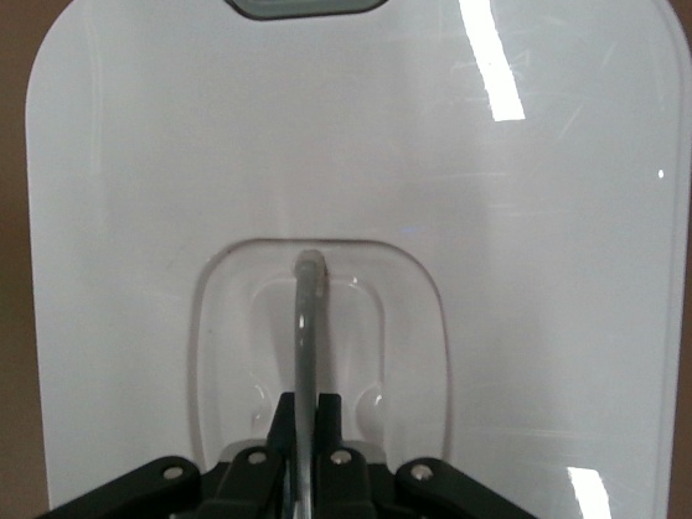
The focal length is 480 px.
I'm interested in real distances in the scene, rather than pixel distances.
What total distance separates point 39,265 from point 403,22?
15.5cm

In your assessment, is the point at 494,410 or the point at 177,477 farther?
the point at 494,410

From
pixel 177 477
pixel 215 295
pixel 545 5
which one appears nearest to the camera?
pixel 177 477

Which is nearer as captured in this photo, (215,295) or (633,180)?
(633,180)

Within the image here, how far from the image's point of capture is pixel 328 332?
0.170 meters

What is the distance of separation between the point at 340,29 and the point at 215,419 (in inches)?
5.80

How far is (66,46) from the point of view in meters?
0.168

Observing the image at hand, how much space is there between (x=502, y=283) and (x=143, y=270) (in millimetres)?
129

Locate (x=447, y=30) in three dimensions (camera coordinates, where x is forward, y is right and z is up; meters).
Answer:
(0.153, 0.032, 0.074)

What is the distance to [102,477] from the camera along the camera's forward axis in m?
0.190

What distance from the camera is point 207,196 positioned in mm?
171

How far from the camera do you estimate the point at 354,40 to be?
157mm

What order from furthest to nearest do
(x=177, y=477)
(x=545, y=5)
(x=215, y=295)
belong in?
(x=215, y=295) → (x=545, y=5) → (x=177, y=477)

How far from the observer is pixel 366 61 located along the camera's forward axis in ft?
0.516

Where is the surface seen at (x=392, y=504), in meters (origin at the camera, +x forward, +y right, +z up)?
(0.109, 0.011, -0.056)

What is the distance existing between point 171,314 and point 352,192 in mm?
81

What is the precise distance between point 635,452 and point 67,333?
0.209 metres

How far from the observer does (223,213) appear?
0.560ft

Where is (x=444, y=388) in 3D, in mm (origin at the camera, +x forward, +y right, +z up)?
(169, 34, -45)

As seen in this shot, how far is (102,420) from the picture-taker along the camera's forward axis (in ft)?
0.602

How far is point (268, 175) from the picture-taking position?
16.6cm

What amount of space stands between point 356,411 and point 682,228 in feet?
0.419

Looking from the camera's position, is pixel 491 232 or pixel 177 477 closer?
pixel 177 477
